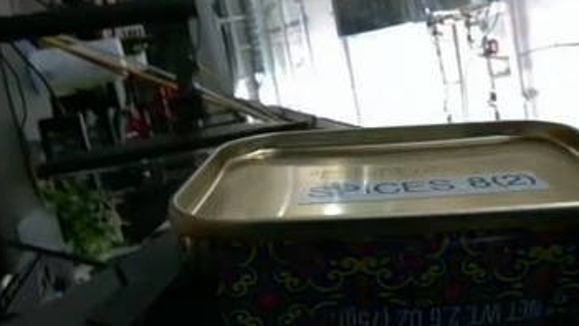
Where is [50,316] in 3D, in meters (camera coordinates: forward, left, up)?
(0.065, 0.027, -0.017)

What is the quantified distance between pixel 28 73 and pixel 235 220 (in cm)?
129.1

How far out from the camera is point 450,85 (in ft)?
10.42

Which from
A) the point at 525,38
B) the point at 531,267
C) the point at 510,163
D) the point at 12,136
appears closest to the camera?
the point at 531,267

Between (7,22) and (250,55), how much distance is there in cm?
523.2

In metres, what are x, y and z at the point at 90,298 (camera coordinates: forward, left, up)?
(0.070, 0.024, -0.016)

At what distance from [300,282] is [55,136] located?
125.0 centimetres

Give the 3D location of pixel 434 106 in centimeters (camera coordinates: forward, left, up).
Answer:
(340.8, -95.0, 36.7)

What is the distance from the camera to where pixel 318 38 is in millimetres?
5053

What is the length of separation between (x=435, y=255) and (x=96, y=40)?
49.11 inches

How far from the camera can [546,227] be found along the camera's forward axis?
0.07 m

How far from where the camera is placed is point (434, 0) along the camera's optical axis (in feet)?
9.33

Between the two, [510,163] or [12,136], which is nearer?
[510,163]

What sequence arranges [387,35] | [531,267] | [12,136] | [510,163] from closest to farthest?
[531,267] → [510,163] → [12,136] → [387,35]

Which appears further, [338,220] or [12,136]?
[12,136]

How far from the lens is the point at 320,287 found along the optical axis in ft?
0.22

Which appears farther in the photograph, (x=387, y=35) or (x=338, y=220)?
(x=387, y=35)

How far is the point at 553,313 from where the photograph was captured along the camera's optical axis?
6.8 centimetres

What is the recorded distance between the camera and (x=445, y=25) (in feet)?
10.23

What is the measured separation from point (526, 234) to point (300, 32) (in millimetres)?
5464

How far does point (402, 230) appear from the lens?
2.61 inches

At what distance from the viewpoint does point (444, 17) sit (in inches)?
119.94
